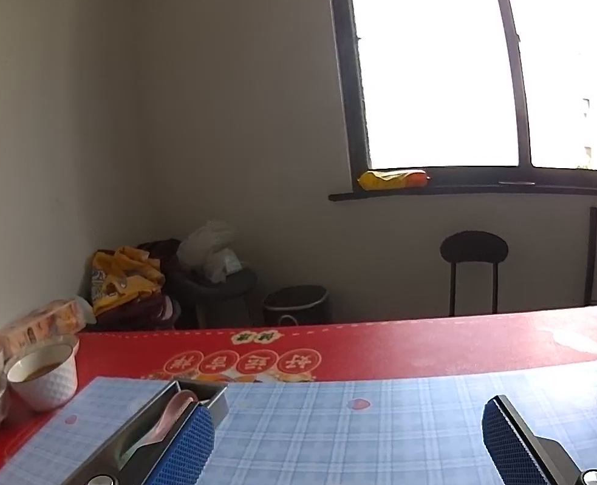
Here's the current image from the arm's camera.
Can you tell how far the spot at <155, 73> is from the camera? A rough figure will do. Seen from the camera, the spot at <155, 73> lies at a depth of 57in.
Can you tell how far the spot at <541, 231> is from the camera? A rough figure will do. Seen from the camera, the spot at <541, 231> lies at a depth of 48in.
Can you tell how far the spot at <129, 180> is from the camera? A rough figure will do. Seen from the camera, the spot at <129, 180> lies at a depth of 55in.
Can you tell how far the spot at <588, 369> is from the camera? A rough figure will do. Seen from the camera, the spot at <588, 369> lies at a depth of 16in.
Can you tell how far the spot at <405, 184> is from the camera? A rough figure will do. Seen from the camera, the spot at <405, 184> lies at a depth of 51in.
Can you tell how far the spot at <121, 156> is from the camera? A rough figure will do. Seen from the camera, the spot at <121, 156> lies at a depth of 53in.
